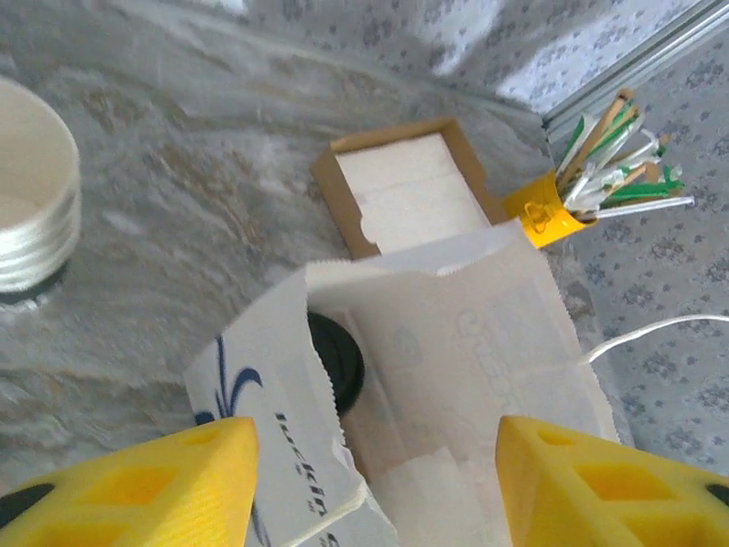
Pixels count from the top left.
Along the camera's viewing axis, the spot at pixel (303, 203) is 50.2 cm out.
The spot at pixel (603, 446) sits 7.5 cm from the camera.
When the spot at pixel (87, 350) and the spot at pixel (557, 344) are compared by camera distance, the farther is the spot at pixel (87, 350).
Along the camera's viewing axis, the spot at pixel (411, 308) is 27.1 cm out.
